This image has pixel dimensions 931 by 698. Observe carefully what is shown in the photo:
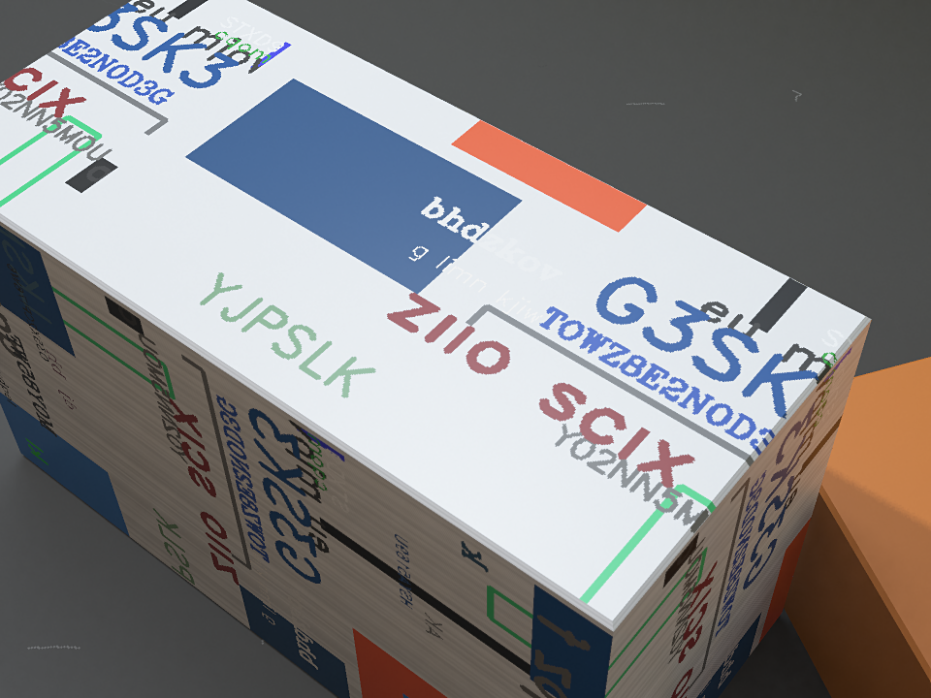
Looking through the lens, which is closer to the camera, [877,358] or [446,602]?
[446,602]

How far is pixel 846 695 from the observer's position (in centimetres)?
25.9

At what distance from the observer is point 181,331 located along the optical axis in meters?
0.212

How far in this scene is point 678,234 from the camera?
22.4cm

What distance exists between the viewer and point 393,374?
206 mm

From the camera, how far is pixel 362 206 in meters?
0.229

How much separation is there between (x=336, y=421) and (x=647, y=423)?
4.4 centimetres

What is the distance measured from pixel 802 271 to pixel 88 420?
172mm

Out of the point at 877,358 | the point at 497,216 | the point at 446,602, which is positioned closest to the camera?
the point at 446,602

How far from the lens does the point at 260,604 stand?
0.263 m

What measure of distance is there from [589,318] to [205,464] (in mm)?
71

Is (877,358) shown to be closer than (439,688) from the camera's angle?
No

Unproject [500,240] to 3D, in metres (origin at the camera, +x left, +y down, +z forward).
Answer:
(-0.006, -0.017, 0.224)

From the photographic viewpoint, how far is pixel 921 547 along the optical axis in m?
0.240

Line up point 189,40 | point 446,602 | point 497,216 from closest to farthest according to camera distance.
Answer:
point 446,602 → point 497,216 → point 189,40

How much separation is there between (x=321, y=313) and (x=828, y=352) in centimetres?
7.5

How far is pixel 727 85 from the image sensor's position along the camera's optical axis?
15.18 inches

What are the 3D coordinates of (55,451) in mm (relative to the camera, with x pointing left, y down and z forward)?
(83, 21, 288)

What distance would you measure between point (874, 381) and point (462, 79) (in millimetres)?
167

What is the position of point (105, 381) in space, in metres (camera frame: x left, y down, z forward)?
(0.062, 0.006, 0.243)

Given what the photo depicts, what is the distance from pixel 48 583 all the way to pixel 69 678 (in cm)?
2.3

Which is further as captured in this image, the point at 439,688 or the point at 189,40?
the point at 189,40

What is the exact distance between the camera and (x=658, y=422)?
20.0 cm
